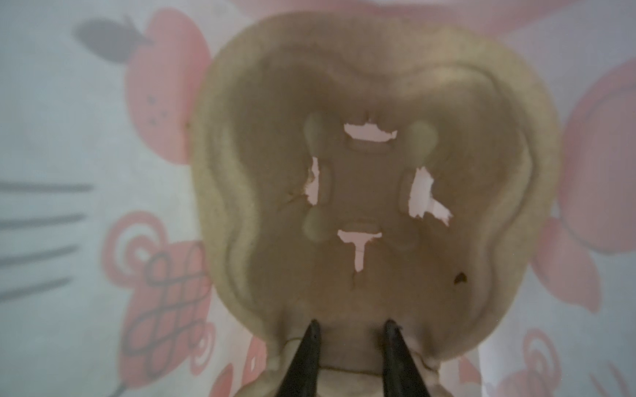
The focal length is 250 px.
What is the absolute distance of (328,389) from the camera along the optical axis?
78 mm

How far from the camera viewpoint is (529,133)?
0.06m

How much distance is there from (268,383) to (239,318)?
0.02 m

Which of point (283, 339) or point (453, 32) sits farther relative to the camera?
point (283, 339)

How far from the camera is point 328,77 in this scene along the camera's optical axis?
6.9 centimetres

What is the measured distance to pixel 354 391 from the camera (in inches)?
2.48

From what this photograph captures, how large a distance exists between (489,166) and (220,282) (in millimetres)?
95

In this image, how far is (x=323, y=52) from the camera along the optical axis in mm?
63

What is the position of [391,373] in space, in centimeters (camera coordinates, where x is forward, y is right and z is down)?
(6.9, 2.2, 4.7)

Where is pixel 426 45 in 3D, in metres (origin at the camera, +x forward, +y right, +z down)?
(0.057, 0.027, -0.035)

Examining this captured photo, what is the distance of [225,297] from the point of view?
8.8 centimetres

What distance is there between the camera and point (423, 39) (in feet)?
0.18

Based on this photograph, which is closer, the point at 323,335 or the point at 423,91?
the point at 423,91

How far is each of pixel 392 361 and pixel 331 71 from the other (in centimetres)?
8.0

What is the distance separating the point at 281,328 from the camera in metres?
0.09

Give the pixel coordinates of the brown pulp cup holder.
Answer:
(356, 187)
